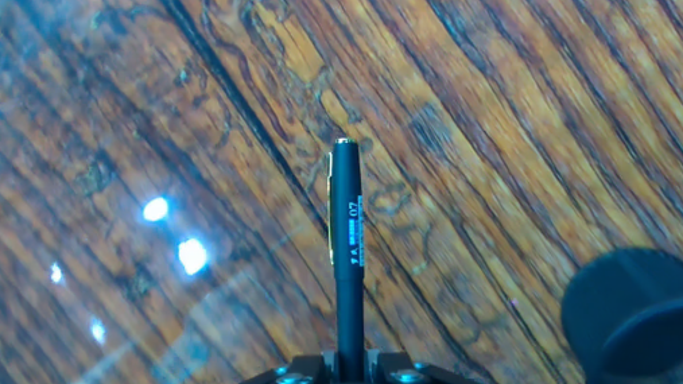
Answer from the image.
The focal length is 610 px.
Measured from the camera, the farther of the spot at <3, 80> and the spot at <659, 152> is the spot at <3, 80>.
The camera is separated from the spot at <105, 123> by 39.8cm.
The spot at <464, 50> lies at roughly 35.2cm from the camera.
